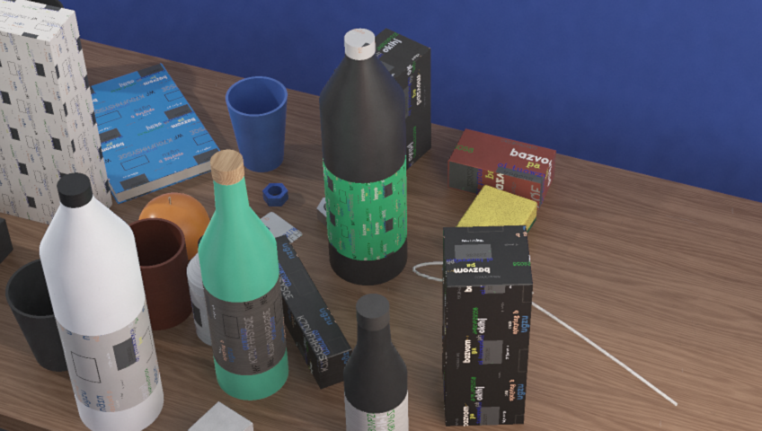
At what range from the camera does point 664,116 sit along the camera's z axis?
6.694 feet

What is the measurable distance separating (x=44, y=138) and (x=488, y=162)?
1.641 feet

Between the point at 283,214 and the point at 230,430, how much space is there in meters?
0.35

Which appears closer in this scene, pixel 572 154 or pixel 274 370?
pixel 274 370

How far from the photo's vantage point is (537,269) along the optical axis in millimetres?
1756

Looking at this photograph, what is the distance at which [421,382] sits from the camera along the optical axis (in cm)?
164.4

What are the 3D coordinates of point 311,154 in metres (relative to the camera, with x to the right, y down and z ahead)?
(-0.084, -0.073, 1.900)

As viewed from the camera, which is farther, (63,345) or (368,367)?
(63,345)

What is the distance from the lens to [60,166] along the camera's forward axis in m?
1.74

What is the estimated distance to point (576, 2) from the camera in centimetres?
197.1

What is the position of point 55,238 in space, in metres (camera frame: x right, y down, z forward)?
(-0.297, 0.021, 1.438)

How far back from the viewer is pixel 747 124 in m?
2.00

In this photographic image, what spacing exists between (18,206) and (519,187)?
0.58 m

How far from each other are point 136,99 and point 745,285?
76.9 cm

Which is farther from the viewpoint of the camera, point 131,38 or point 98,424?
point 131,38

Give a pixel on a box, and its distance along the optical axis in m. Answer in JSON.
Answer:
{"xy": [500, 166], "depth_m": 1.813}

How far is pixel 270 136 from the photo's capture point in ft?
6.02

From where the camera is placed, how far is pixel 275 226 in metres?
1.81
